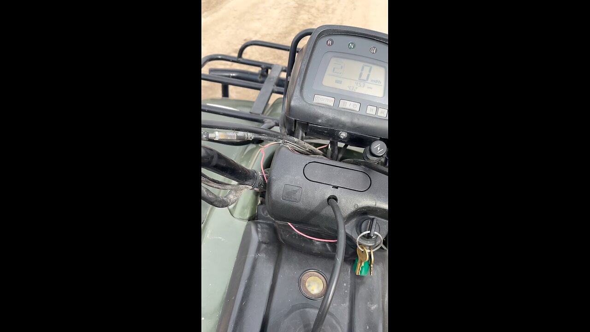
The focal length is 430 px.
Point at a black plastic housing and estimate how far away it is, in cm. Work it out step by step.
Location: (320, 183)
Edges: (268, 182), (387, 204)
Apparent size = √((387 − 268)² + (204 − 182)²) = 121 px
True size ≈ 18.1 cm
Distance = focal length × true size ÷ apparent size = 430 × 18.1 ÷ 121 = 64.3 cm
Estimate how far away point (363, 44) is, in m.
0.753
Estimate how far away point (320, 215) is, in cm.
65.2
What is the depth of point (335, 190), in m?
0.645
